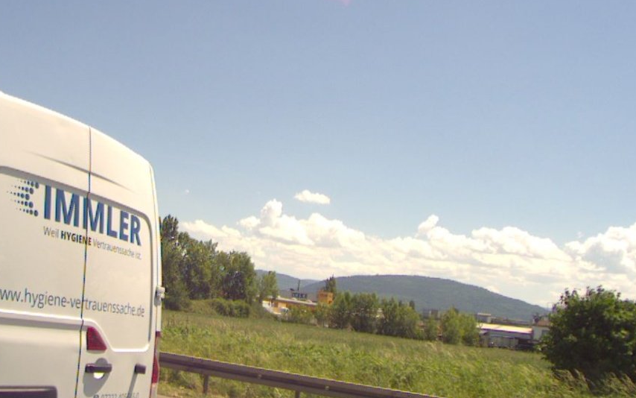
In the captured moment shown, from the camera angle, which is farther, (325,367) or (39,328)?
(325,367)

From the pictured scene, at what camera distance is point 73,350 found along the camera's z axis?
8.91 feet

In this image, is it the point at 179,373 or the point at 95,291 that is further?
the point at 179,373

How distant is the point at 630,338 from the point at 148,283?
15783 millimetres

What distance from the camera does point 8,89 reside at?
3.33 m

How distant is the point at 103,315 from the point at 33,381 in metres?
0.38

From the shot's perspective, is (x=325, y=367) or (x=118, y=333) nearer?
(x=118, y=333)

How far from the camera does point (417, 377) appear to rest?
1624 centimetres

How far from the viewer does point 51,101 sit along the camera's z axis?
125 inches

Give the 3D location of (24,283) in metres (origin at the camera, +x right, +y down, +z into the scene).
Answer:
(-1.22, 0.32, 2.89)

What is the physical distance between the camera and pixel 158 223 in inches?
126

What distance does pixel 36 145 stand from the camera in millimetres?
3100

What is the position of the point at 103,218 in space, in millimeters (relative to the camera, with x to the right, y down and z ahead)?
(-865, 64, 2897)

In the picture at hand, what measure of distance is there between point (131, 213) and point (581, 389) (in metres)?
16.0

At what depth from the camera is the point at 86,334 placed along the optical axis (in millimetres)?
2727

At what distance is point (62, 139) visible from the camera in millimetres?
3065

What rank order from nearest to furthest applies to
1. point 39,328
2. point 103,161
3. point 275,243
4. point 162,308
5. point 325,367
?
point 39,328
point 103,161
point 162,308
point 275,243
point 325,367

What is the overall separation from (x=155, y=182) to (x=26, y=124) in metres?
0.63

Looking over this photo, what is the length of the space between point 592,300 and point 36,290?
640 inches

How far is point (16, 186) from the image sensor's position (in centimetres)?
305

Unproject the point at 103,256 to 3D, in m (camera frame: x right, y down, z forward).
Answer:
(-0.85, 0.21, 2.85)

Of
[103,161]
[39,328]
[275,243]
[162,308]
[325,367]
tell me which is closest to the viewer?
[39,328]

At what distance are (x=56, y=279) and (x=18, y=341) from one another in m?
0.30
